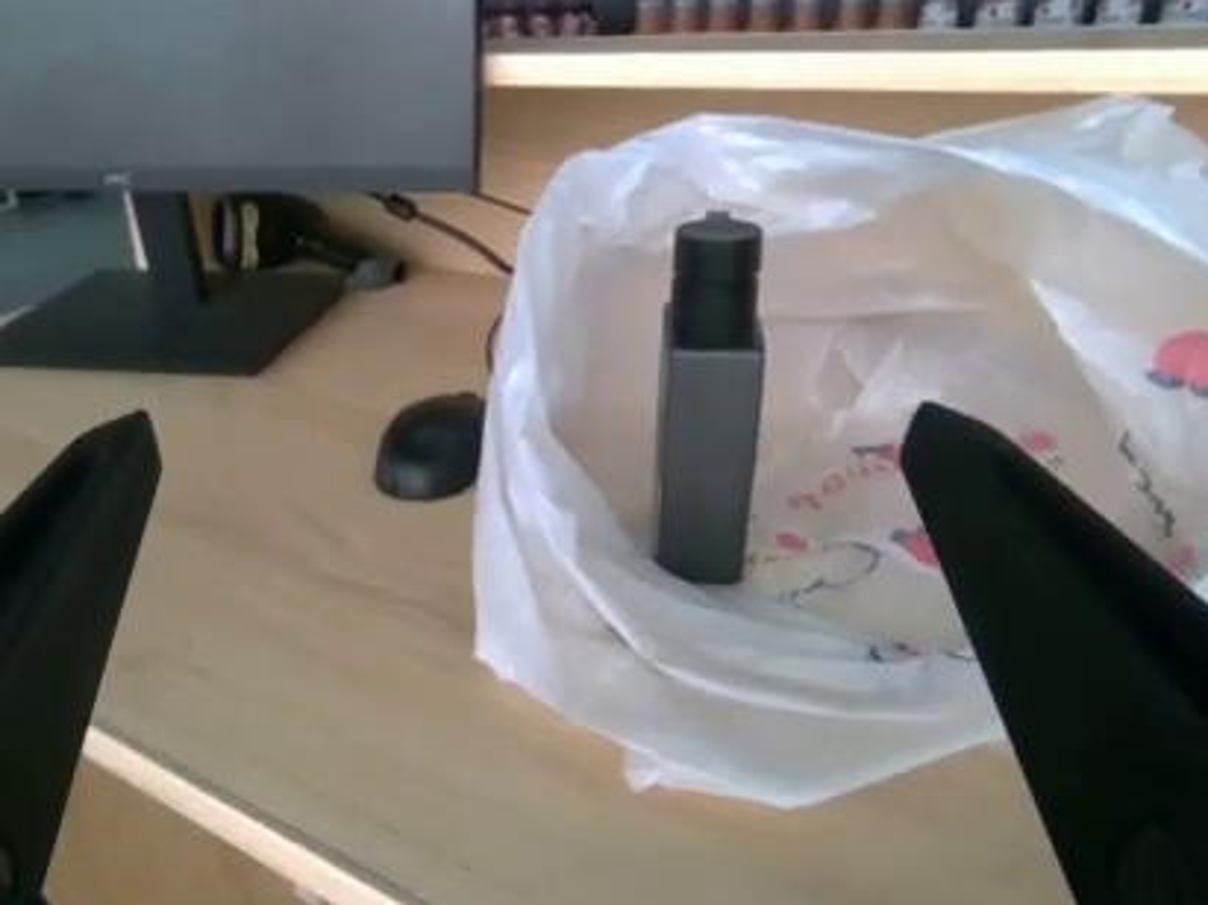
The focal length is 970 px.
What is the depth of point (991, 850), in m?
0.273
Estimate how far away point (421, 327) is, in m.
0.665
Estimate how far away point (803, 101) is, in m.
0.512
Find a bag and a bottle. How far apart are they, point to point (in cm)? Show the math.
Bag: at (824, 674), depth ~ 31.2 cm
Bottle: at (709, 406), depth ~ 35.1 cm
Difference across the image ~ 9.4 cm
Depth difference = 35.1 - 31.2 = 3.9 cm
Straight-line distance = sqrt(difference across the image**2 + depth difference**2) = sqrt(9.4**2 + 3.9**2) = 10.2 cm
